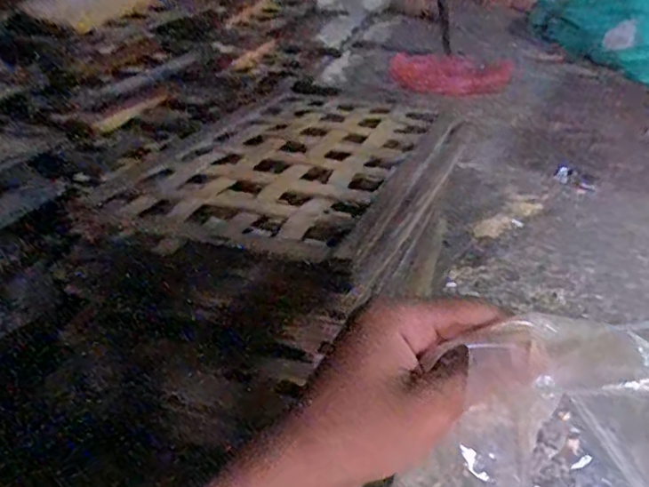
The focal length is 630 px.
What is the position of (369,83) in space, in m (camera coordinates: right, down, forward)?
(0.118, -0.422, 1.661)

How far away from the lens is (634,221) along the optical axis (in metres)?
1.326

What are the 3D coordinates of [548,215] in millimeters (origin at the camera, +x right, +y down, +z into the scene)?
(447, -56, 1260)

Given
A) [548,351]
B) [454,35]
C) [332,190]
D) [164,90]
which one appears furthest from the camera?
[454,35]

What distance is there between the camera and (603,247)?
118.0cm

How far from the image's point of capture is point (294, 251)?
0.614 meters

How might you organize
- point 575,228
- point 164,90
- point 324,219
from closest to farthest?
1. point 324,219
2. point 164,90
3. point 575,228

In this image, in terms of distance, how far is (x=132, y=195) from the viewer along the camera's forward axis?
722 mm

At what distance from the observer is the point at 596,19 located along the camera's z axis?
6.895 feet

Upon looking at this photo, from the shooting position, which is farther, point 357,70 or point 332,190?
point 357,70

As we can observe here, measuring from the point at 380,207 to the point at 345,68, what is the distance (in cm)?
96.9

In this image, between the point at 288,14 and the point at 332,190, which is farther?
the point at 288,14

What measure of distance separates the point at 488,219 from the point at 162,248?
2.563ft

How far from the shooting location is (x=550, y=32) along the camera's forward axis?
2199mm

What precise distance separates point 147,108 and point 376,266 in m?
0.487

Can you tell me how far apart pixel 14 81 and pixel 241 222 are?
0.851 feet

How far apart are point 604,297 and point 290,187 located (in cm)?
61.0

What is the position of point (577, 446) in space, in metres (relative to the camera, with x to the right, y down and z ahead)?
(0.109, 0.087, 0.271)

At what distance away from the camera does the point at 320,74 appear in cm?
146.3

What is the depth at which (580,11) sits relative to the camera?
84.99 inches

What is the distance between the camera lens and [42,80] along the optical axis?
0.673 metres

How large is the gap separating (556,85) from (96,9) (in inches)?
60.85
